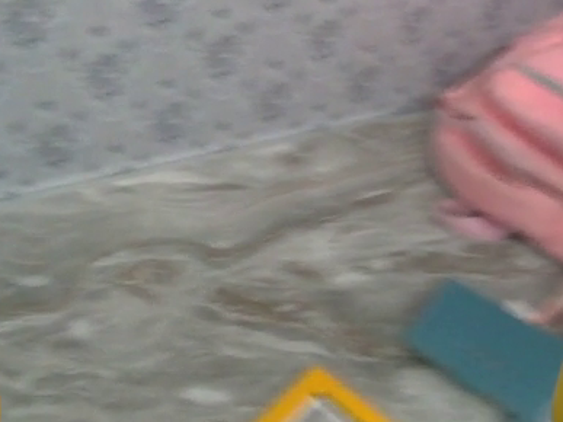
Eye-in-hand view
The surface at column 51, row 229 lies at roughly 50.0 cm from the camera.
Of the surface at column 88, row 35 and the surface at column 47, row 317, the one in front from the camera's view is the surface at column 47, row 317.
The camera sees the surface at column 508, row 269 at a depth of 50.9 cm.
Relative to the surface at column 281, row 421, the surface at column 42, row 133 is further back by 18.1 cm.
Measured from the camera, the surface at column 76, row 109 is 55.2 cm away.
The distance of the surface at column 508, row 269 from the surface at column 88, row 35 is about 43.3 cm.
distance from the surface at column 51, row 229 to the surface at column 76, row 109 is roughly 12.8 cm
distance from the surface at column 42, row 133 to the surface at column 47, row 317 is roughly 21.0 cm
